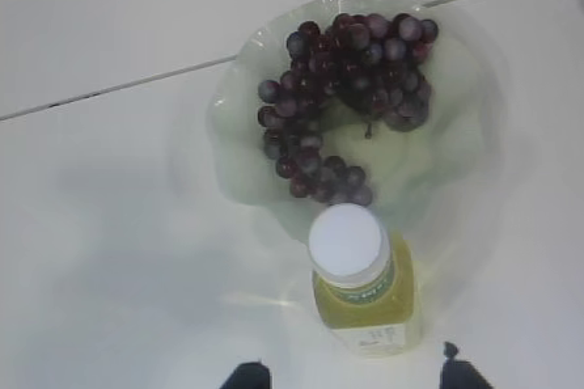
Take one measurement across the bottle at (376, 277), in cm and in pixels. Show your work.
Actual size: about 6.0 cm
Endpoints: (313, 288), (413, 272)
Size in the image = sqrt((413 - 313)^2 + (288 - 272)^2) = 101 px
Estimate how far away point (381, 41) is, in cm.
49.8
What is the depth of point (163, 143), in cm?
59.0
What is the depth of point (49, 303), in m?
0.558
